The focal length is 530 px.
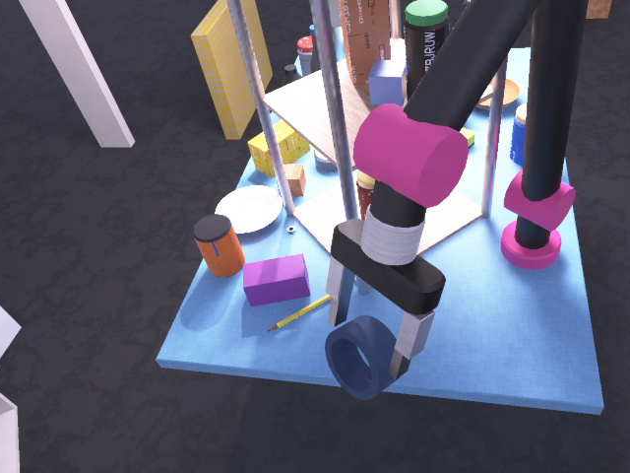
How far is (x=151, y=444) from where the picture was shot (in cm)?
166.0

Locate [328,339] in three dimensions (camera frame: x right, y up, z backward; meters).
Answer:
(0.018, -0.139, -0.717)

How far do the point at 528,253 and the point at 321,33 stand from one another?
1.833 ft

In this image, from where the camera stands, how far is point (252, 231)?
110.6cm

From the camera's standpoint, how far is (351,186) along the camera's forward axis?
30.86 inches

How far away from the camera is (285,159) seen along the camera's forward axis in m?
1.25

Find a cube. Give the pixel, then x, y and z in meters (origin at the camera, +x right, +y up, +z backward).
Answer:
[388,82], at (0.116, 0.244, -0.835)

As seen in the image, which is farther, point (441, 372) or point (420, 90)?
point (441, 372)

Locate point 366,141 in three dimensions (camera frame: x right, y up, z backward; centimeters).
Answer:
(5.2, 9.6, -53.1)

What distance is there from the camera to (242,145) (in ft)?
8.79

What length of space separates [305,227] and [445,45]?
624mm

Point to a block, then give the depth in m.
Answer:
(295,179), 1.153 m

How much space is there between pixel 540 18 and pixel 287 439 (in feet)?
4.44

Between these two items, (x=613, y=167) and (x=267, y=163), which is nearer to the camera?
(x=267, y=163)

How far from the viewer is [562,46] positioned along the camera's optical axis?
2.071 feet

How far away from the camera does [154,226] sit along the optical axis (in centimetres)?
236.1

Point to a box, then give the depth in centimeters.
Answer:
(286, 145), 123.2 centimeters

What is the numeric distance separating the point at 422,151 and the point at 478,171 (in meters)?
0.71

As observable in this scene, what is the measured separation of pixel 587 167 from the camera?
2.18 m

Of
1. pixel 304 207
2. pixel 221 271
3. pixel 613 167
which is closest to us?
pixel 221 271
